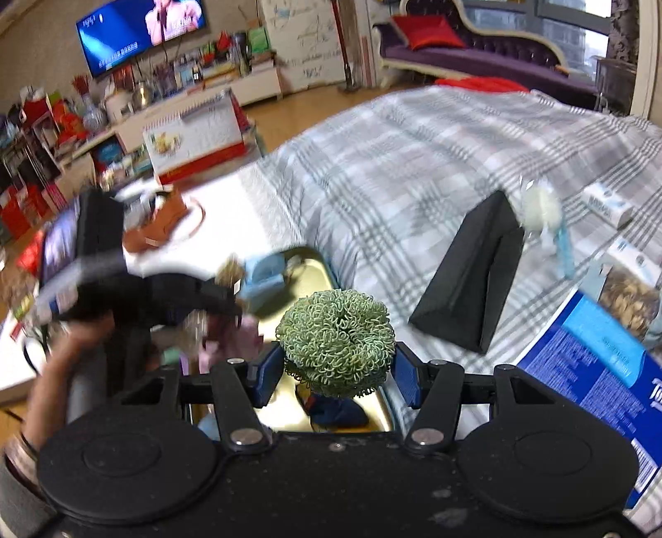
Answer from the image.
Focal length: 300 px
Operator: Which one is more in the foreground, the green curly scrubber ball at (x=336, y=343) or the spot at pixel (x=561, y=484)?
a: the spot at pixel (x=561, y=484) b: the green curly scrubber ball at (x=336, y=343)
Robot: a: the spot at pixel (x=561, y=484)
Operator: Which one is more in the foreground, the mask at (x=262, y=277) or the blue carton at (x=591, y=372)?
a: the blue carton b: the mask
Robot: a: the blue carton
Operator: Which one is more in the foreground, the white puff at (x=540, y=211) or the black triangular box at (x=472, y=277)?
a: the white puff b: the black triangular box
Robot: b: the black triangular box
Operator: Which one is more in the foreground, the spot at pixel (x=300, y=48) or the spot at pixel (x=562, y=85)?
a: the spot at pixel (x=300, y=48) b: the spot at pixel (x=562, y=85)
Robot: b: the spot at pixel (x=562, y=85)
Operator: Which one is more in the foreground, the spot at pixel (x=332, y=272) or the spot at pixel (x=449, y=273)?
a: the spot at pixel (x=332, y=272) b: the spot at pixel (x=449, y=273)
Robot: b: the spot at pixel (x=449, y=273)
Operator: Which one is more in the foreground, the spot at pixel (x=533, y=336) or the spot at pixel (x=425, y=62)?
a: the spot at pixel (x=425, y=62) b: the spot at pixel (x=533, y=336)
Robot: b: the spot at pixel (x=533, y=336)
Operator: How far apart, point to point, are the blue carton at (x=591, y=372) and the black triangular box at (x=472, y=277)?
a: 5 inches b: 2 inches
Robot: a: 5 inches
